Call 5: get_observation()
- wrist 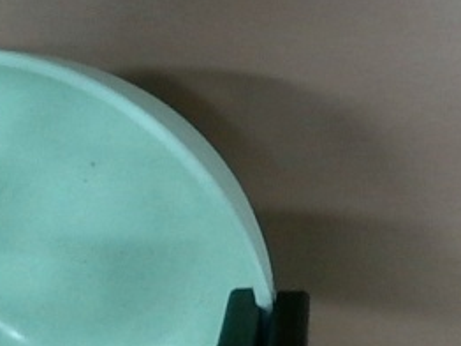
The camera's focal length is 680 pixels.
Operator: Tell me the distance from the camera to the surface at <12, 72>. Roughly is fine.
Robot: Estimated at 17cm.
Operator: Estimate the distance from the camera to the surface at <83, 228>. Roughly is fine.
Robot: Roughly 20cm from the viewpoint.
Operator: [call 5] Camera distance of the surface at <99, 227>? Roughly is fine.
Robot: Depth: 20cm.
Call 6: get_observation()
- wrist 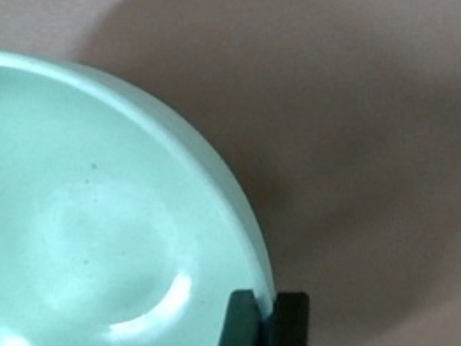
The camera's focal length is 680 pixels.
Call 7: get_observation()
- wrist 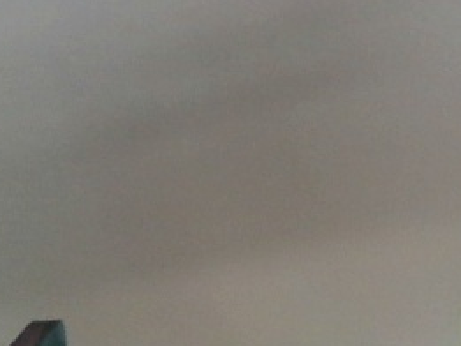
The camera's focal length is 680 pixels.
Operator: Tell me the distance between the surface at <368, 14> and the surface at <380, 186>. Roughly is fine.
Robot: I get 16cm.
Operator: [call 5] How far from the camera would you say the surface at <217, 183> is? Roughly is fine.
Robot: 15cm from the camera.
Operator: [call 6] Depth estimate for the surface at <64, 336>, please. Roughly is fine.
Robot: I'd estimate 21cm.
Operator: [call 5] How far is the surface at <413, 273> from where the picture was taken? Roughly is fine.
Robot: The surface at <413, 273> sits about 19cm away.
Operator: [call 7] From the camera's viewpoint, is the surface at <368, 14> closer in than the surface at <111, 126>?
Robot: yes
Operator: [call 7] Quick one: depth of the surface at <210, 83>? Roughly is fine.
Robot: Depth: 59cm.
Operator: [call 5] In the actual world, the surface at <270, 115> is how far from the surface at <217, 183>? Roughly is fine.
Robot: 4cm
